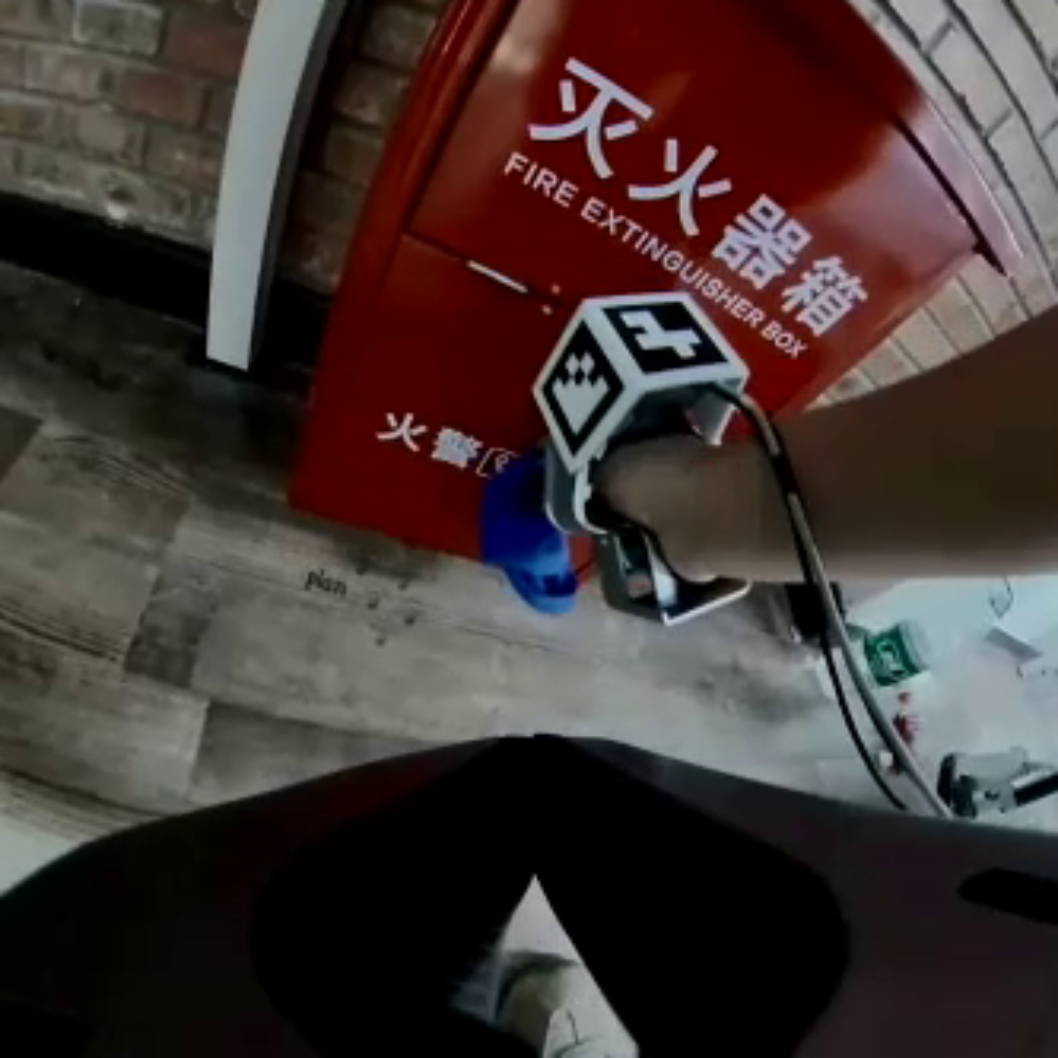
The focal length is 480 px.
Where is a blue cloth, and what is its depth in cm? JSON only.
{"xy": [519, 541], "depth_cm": 37.1}
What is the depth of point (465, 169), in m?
0.218
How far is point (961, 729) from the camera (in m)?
0.749
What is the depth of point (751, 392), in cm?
33.3
